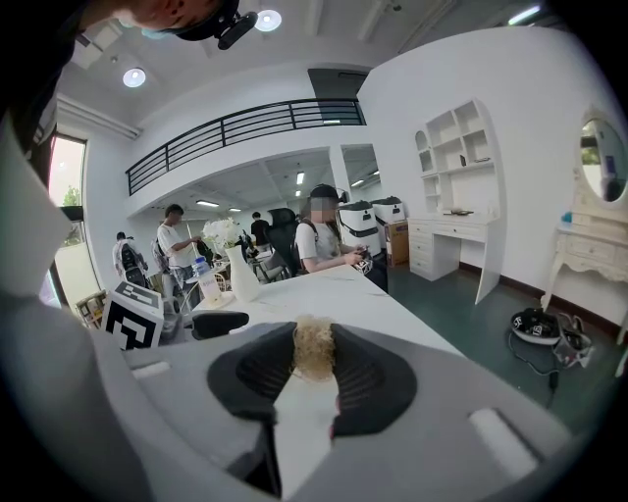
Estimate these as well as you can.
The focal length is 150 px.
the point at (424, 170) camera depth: 1.55 meters
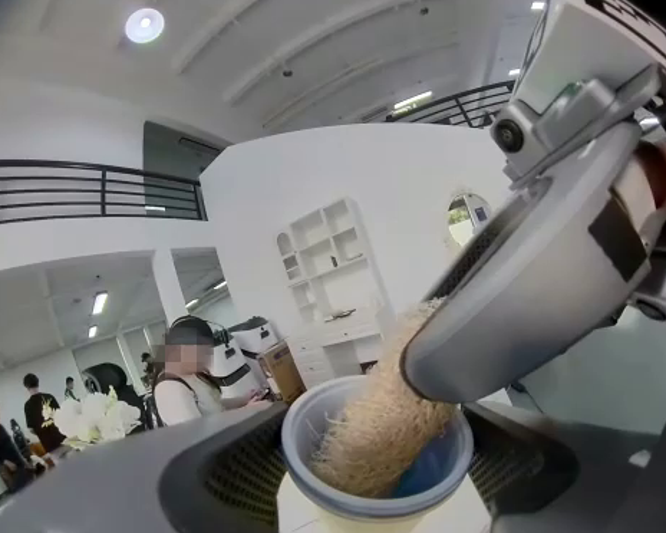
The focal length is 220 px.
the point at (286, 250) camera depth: 2.54 meters
